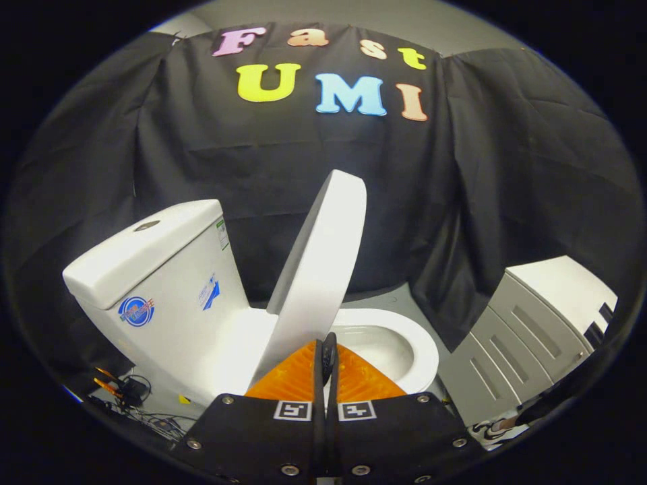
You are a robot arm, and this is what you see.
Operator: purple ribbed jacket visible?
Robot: No
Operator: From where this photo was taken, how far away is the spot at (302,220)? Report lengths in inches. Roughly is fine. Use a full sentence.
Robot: The estimated depth of the spot at (302,220) from the camera is 41 inches.
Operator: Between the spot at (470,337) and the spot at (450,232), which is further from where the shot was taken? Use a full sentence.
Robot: Of the spot at (450,232) and the spot at (470,337), the camera is farther from the spot at (450,232).
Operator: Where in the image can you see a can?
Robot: I'd need a view that shows the can, and this one doesn't.
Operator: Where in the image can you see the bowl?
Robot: (404,347)
